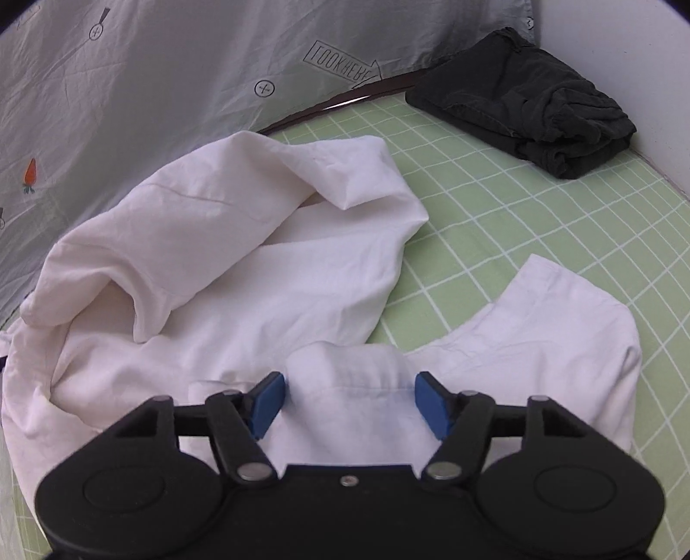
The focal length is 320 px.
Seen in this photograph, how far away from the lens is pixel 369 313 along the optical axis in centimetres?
21.1

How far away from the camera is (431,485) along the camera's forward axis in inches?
1.93

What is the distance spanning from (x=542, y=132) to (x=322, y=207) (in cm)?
22.8

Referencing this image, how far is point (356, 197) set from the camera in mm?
246

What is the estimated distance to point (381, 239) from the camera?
0.244m

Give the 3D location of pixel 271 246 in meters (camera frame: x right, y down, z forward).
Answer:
(-0.060, -0.028, 0.259)

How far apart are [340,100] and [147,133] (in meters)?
0.309

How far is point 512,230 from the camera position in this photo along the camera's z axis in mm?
247

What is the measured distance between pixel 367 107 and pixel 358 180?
283 millimetres

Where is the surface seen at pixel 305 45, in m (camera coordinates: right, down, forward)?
(-0.056, -0.329, 0.360)

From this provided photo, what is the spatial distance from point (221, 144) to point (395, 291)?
17.2cm

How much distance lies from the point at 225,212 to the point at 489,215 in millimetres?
218

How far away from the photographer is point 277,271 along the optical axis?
23.9 centimetres

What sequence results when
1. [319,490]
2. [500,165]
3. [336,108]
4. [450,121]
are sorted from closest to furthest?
1. [319,490]
2. [500,165]
3. [450,121]
4. [336,108]

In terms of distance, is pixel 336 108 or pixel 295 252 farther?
pixel 336 108

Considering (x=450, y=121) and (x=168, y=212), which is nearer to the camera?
(x=168, y=212)

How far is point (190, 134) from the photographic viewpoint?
1.395ft

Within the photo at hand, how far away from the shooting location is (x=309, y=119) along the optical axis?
46.7cm

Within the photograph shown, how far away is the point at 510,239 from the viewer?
0.789 feet

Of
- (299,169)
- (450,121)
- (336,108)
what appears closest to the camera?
(299,169)

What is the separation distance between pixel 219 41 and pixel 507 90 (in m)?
0.391

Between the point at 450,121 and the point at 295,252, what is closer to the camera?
the point at 295,252

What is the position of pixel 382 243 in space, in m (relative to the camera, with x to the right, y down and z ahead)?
(0.028, -0.027, 0.241)
